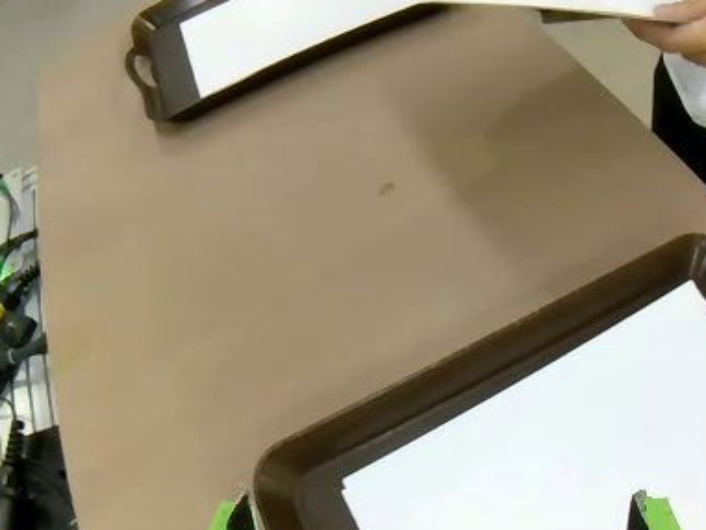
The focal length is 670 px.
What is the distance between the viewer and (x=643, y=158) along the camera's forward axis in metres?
0.553

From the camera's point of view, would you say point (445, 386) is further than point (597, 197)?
No

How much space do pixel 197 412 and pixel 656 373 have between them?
1.164 feet

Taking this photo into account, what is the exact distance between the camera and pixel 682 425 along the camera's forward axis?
0.404 metres

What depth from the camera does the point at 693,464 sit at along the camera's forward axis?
1.270ft

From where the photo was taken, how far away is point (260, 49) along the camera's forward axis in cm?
78.5

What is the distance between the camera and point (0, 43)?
319.7cm

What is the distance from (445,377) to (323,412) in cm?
9.8

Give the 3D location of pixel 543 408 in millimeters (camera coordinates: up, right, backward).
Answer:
(-99, 131, -440)

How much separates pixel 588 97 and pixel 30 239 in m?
0.780

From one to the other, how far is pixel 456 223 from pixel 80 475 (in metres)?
0.387

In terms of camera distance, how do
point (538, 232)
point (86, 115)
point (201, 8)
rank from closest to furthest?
point (538, 232), point (86, 115), point (201, 8)

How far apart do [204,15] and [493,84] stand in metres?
0.443

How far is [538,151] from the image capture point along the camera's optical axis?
586mm

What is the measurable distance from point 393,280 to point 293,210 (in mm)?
132

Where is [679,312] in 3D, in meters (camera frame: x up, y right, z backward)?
(-0.033, 0.240, -0.453)

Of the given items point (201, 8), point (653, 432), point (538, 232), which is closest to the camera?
point (653, 432)

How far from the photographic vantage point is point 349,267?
56.6cm

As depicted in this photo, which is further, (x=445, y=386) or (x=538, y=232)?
(x=538, y=232)

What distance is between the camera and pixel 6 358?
771 millimetres

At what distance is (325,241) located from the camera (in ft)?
1.930

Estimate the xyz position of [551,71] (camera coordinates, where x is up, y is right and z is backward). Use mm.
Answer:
(201, 198, -644)

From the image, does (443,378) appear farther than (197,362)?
No
